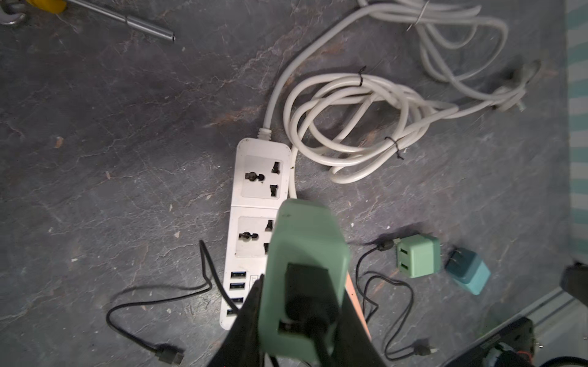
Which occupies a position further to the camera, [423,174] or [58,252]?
[423,174]

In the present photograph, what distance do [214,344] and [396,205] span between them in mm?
252

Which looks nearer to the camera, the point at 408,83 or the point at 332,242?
the point at 332,242

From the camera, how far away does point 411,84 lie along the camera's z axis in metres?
0.261

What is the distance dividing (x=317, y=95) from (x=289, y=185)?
93 mm

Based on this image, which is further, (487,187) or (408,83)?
(487,187)

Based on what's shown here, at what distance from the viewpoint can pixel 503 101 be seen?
28.8 cm

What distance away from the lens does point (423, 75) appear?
265mm

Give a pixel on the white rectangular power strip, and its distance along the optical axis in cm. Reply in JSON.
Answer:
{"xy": [254, 190], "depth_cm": 17.9}

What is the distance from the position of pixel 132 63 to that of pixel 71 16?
0.048 meters

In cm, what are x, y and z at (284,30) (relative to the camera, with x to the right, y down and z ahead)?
(-1.2, -14.3, 21.1)

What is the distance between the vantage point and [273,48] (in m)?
0.208

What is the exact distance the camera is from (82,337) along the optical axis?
0.567ft

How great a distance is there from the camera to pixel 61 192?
16.4cm

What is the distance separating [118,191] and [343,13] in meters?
0.280

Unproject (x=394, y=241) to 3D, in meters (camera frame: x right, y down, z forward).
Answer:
(0.122, 0.073, 0.255)

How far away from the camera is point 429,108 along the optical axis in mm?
228

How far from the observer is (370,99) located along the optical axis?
0.222 metres

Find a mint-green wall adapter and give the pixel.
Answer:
[305,237]

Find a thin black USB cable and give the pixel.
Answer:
(307, 298)
